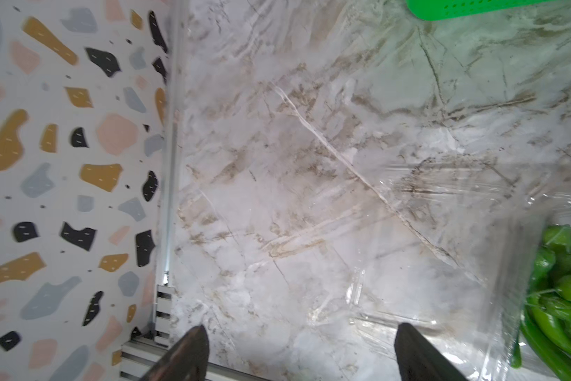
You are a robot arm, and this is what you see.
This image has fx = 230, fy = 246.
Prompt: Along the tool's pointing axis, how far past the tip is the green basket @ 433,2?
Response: ~22.5 cm

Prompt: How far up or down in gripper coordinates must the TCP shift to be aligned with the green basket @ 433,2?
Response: up 14.7 cm

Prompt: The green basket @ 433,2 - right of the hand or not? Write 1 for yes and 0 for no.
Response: 1

